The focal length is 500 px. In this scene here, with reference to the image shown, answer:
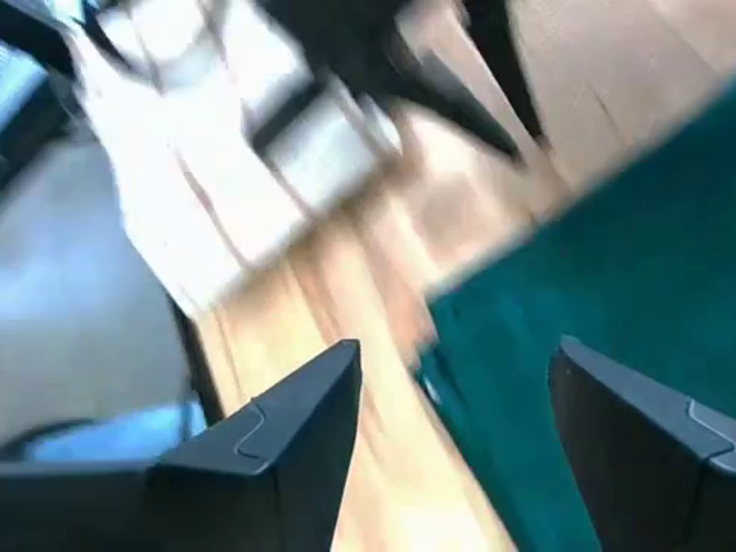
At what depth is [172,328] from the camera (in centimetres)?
39.0

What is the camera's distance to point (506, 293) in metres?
0.263

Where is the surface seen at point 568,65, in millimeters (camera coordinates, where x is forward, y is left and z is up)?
(264, -111, 116)

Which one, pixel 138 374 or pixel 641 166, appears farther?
pixel 138 374

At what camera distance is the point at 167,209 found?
0.333 meters

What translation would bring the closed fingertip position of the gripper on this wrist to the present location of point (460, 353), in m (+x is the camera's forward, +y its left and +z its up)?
(0.163, -0.032, -0.024)

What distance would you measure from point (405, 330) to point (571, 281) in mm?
97

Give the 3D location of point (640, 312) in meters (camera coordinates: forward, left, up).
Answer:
(0.228, -0.132, -0.017)

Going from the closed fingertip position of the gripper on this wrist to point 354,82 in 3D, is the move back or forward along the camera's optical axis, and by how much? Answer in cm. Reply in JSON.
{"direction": "forward", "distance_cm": 10.8}

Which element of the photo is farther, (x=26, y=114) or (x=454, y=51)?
(x=26, y=114)

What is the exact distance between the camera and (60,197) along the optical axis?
499 mm

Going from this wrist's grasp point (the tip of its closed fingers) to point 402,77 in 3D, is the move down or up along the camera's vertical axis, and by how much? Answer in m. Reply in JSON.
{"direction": "up", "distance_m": 0.105}

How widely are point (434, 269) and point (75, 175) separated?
0.385 m

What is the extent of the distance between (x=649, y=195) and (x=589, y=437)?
0.194 meters

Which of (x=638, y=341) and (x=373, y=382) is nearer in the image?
(x=638, y=341)

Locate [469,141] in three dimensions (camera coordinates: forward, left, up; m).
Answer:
(0.288, -0.061, 0.079)

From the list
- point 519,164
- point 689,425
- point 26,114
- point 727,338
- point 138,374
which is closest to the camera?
point 689,425

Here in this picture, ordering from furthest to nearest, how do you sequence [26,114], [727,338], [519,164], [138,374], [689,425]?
[26,114]
[138,374]
[519,164]
[727,338]
[689,425]

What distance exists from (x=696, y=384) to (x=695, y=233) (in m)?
0.070

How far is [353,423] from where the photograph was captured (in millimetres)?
96

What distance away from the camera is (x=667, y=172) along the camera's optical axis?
9.09 inches

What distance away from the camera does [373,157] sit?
29.9 centimetres

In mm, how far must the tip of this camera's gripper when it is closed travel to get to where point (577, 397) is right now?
28

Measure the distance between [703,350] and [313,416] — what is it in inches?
8.45

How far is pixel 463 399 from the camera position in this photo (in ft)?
0.874

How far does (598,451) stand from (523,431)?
0.593ft

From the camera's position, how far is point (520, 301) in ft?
0.848
